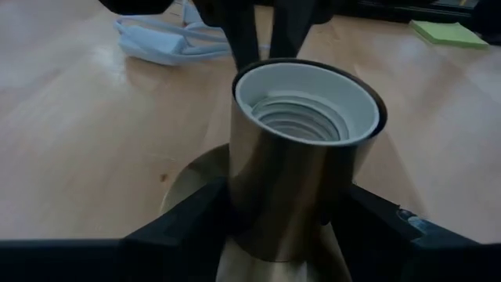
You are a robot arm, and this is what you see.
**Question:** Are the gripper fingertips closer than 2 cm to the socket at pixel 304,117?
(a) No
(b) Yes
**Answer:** a

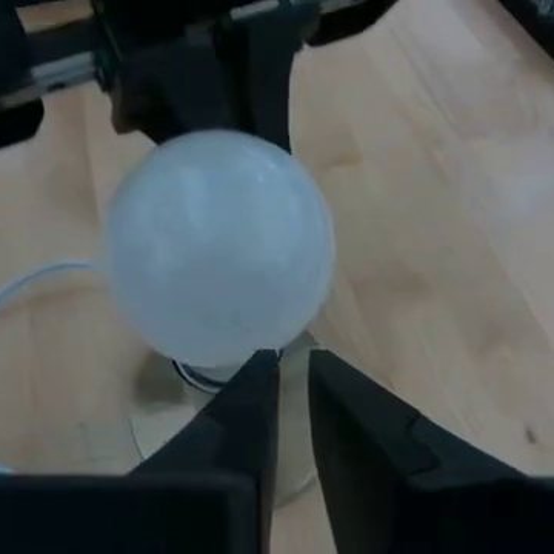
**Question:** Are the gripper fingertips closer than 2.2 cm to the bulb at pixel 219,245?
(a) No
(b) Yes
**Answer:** a

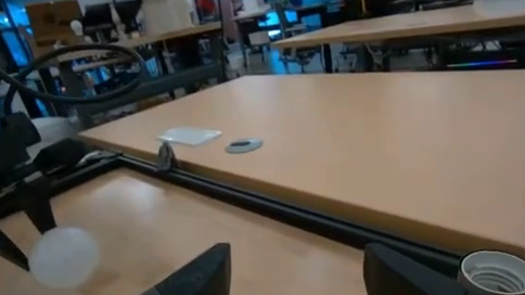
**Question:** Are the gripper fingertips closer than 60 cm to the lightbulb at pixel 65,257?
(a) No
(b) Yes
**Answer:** b

